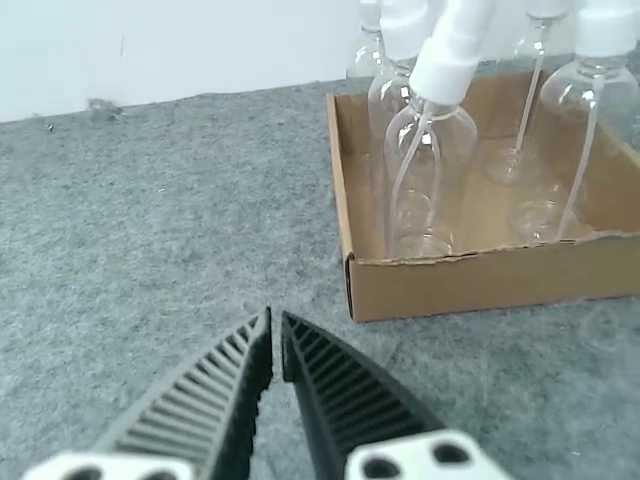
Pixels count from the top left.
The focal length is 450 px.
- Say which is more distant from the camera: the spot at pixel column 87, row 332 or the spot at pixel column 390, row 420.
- Probably the spot at pixel column 87, row 332.
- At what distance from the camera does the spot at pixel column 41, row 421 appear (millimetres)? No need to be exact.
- Somewhere near 237 mm.
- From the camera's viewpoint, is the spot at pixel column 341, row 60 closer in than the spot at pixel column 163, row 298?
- no
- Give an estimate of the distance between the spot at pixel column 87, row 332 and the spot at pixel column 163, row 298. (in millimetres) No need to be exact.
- I get 48 mm.
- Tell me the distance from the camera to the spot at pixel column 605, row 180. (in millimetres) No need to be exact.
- 265 mm or so.
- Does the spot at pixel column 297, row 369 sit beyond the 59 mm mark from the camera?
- yes
